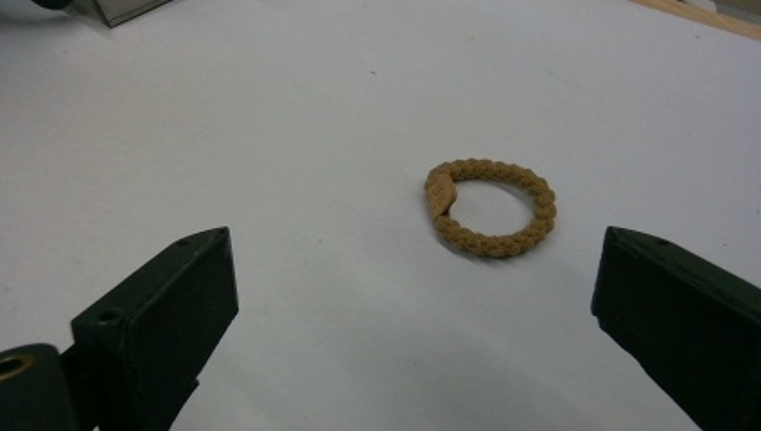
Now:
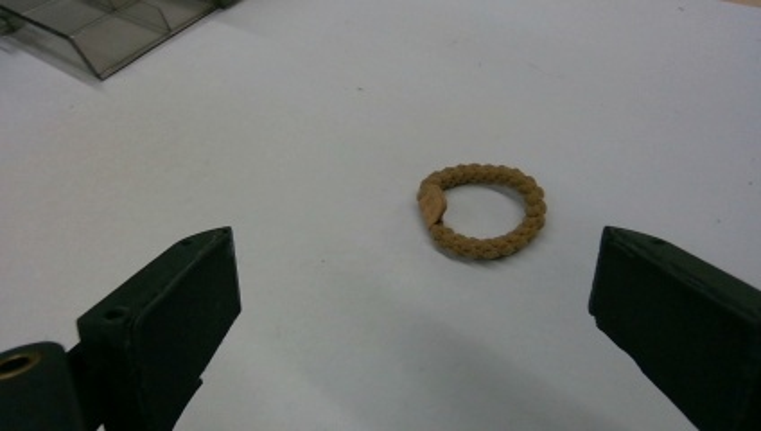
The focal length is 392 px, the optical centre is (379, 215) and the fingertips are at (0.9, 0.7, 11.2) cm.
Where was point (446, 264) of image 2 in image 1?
[448, 258]
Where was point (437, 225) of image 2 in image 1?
[443, 216]
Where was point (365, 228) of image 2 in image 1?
[367, 212]
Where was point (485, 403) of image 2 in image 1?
[479, 405]
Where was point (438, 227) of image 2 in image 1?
[444, 218]
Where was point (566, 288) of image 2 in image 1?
[570, 294]
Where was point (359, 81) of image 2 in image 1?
[373, 65]
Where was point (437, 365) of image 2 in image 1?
[431, 362]
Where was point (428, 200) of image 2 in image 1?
[436, 190]
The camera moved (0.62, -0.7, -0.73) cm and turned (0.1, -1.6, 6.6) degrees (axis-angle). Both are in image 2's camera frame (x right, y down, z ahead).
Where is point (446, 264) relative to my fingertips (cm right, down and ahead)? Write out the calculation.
Match in image 1: (448, 258)
Lens distortion: small
Without the rotation = (448, 258) rotated by (-0.1, 1.6, -6.6) degrees = (464, 250)
Shift in x = 464 - 446 = 18 px
Pixels from centre = 464 - 379 = 85 px
Depth = (focal length × move right - pixels from centre × move ahead) / shift = (392 × 0.62 - 85 × (-0.73)) / 18 = (243.04 - (-62.05)) / 18 = 305.09 / 18 = 16.9 cm
Right of the camera = (x - centre x) × depth / focal length = (446 - 379) × 16.9 / 392 = 2.9 cm
Down from the camera = (y - centre y) × depth / focal length = (264 - 215) × 16.9 / 392 = 2.1 cm
Offset = (right, down, depth) - fingertips = (2.9, 2.1, 16.9) - (0.9, 0.7, 11.2) = (2.0, 1.4, 5.7) cm
If I closed now, would that point be between the fingertips? no
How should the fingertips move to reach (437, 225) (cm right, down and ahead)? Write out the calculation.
Match in image 1: (443, 216)
Lens distortion: small
Without the rotation = (443, 216) rotated by (-0.1, 1.6, -6.6) degrees = (454, 209)
Shift in x = 454 - 437 = 17 px
Pixels from centre = 454 - 379 = 75 px
Depth = (focal length × move right - pixels from centre × move ahead) / shift = (392 × 0.62 - 75 × (-0.73)) / 17 = (243.04 - (-54.75)) / 17 = 297.79 / 17 = 17.5 cm
Right of the camera = (x - centre x) × depth / focal length = (437 - 379) × 17.5 / 392 = 2.6 cm
Down from the camera = (y - centre y) × depth / focal length = (225 - 215) × 17.5 / 392 = 0.4 cm
Offset = (right, down, depth) - fingertips = (2.6, 0.4, 17.5) - (0.9, 0.7, 11.2) = (1.7, -0.3, 6.3) cm
If I closed now, would that point be between the fingertips? no
